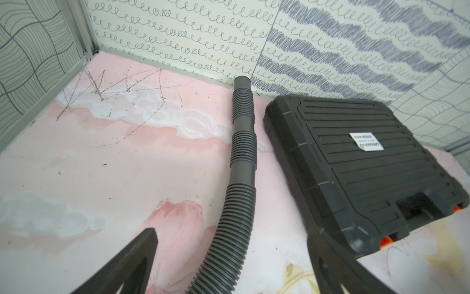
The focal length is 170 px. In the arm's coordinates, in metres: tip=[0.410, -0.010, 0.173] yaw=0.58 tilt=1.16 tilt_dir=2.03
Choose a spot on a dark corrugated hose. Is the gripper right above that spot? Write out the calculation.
Dark corrugated hose: at (216, 278)
Going straight down, the gripper lands at: (205, 260)
Error right in the image: about 0.013 m
Error up in the image: about -0.015 m
Image right, in the arm's axes = (cos(yaw), sin(yaw)) = (cos(0.58), sin(0.58)) = (0.836, 0.548)
Image up, in the arm's axes = (-sin(yaw), cos(yaw)) = (-0.548, 0.836)
Move = error right * image right + error up * image up = 0.013 * (0.836, 0.548) + (-0.015) * (-0.548, 0.836) = (0.019, -0.005) m
New position = tip + move = (0.410, -0.010) + (0.019, -0.005) = (0.429, -0.015) m
Length of the move = sqrt(0.019^2 + (-0.005)^2) = 0.01965 m
Lined up (within 0.02 m)? 0.01965 < 0.02, so yes
